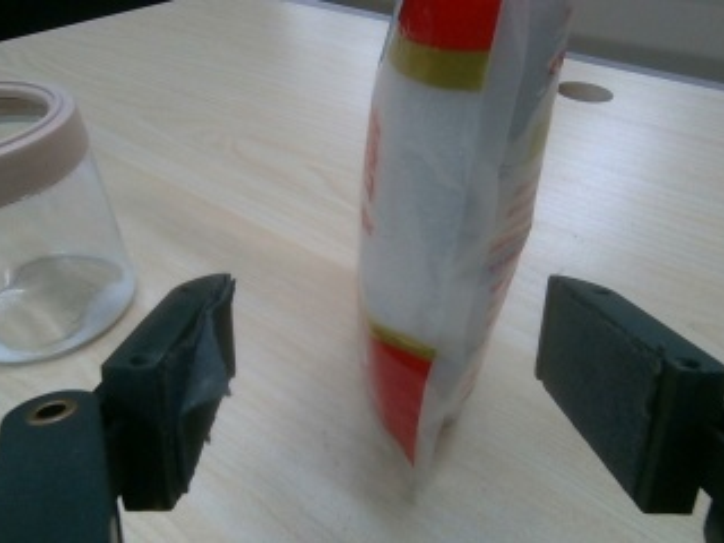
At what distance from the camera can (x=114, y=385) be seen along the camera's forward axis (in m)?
0.07

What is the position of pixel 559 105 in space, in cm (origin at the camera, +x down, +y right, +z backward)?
(-13.7, 16.2, -40.9)

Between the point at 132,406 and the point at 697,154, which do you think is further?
the point at 697,154

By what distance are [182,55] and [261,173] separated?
25.9 cm

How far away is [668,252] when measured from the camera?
271 mm

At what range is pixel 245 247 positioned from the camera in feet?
0.87

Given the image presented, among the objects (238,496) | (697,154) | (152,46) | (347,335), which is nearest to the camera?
(238,496)

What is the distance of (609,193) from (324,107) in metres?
0.22

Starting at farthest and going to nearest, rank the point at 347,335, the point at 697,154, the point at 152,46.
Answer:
the point at 152,46 > the point at 697,154 > the point at 347,335

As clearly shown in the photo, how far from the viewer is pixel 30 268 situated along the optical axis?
0.17 meters

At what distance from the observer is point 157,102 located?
40.9 centimetres

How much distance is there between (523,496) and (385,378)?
0.07 meters

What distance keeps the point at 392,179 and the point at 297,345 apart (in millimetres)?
120

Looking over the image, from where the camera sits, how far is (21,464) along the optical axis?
5.3cm

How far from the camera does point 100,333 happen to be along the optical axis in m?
0.21

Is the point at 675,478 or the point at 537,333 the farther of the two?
the point at 537,333

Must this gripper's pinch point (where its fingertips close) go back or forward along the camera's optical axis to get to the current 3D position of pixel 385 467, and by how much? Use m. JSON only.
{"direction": "forward", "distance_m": 0.061}

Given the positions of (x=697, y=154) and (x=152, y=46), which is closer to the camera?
(x=697, y=154)

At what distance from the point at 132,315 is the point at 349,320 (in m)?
0.10

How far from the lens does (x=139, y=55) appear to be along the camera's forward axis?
0.49m

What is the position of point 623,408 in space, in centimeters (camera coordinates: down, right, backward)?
(2.1, 4.1, -7.8)

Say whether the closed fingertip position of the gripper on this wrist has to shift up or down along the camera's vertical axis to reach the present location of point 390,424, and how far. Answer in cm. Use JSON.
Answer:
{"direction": "down", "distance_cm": 4.5}

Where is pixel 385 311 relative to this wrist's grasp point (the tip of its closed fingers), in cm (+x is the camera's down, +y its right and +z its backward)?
(0.4, 0.2, -2.1)

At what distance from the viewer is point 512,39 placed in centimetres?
8.1

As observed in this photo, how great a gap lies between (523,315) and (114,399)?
0.20 meters

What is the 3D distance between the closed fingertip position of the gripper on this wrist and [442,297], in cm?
1.6

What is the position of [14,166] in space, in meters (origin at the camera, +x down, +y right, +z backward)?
(-0.034, -0.111, -0.151)
